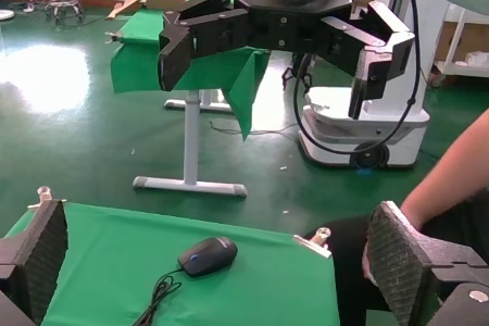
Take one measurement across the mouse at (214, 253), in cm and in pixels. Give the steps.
Actual size: about 10.5 cm
Edge pixels: (183, 269), (235, 243)
Size in pixels = sqrt((235 - 183)^2 + (269 - 243)^2) = 58 px
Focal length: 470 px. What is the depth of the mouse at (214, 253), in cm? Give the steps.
Distance from the camera = focal length * actual size / size in pixels = 470 * 10.5 / 58 = 85.1 cm
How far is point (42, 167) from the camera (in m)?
2.760
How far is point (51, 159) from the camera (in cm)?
284.3
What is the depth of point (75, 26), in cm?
509.9
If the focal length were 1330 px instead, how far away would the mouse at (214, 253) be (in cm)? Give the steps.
Distance from the camera = focal length * actual size / size in pixels = 1330 * 10.5 / 58 = 240.8 cm
